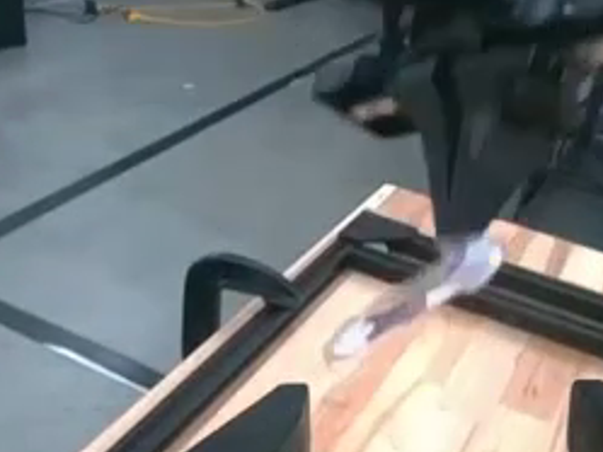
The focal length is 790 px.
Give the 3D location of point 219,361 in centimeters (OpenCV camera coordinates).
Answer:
(-6.1, 10.4, 60.0)

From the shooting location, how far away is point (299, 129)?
10.903 feet

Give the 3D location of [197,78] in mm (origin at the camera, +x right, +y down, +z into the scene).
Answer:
(-464, -670, 3710)

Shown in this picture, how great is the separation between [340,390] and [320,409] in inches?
1.08

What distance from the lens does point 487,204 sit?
31.9 centimetres

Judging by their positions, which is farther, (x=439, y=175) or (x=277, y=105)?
(x=277, y=105)

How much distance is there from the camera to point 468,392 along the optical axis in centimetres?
60.1

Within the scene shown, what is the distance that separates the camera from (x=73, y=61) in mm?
3742

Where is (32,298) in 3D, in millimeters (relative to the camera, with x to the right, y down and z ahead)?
(-708, 197, 2158)

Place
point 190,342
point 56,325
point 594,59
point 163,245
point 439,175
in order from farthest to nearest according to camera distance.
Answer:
point 163,245
point 56,325
point 190,342
point 439,175
point 594,59

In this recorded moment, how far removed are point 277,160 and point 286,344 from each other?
2.423 metres

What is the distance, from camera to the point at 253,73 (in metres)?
3.850

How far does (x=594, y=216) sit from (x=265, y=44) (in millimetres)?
2285

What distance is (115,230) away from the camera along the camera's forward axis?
249.4 cm

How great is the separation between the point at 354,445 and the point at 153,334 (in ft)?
5.146

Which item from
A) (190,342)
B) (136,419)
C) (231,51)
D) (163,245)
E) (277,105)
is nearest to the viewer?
(136,419)

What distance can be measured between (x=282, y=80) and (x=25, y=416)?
2388 mm

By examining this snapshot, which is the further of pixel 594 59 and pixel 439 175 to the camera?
pixel 439 175

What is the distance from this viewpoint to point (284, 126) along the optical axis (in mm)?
3327

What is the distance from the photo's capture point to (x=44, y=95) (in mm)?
3374

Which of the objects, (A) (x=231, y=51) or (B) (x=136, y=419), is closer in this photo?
(B) (x=136, y=419)

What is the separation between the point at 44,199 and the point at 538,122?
97.66 inches

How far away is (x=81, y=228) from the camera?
2.493m
